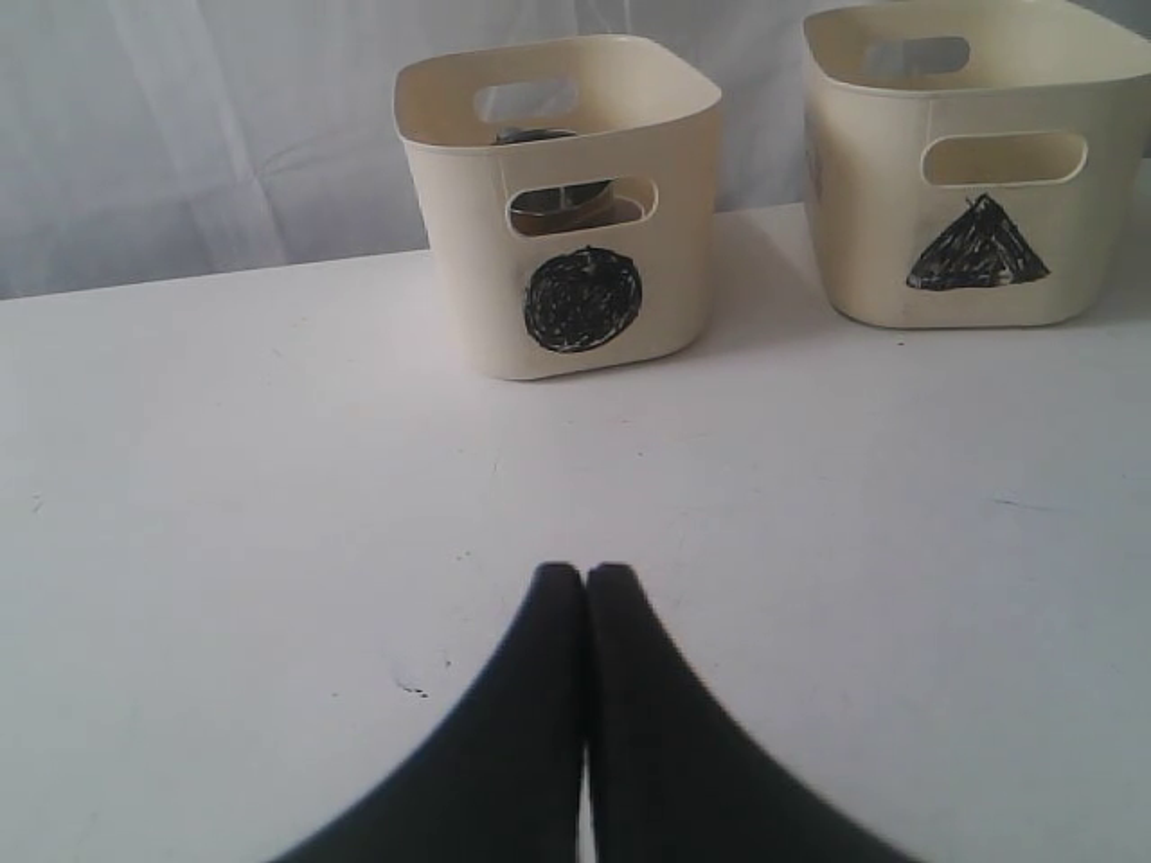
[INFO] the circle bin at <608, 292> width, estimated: 0.16 metres
